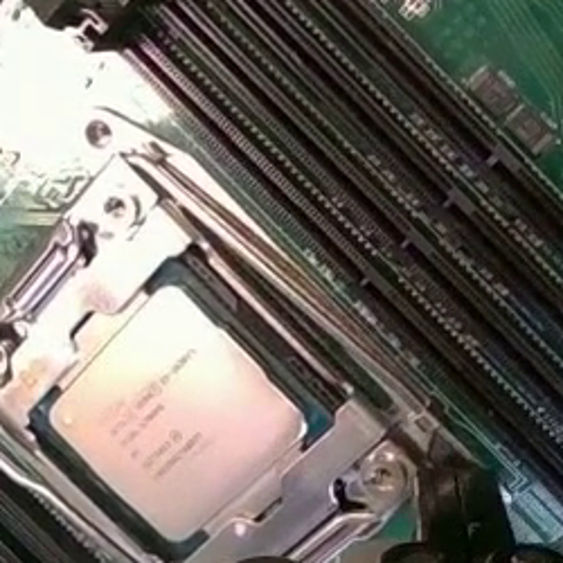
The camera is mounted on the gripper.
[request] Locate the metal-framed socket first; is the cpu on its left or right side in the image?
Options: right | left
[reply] right
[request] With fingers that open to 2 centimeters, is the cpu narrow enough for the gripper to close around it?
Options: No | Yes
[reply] No
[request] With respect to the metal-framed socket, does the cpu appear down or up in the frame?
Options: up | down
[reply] down
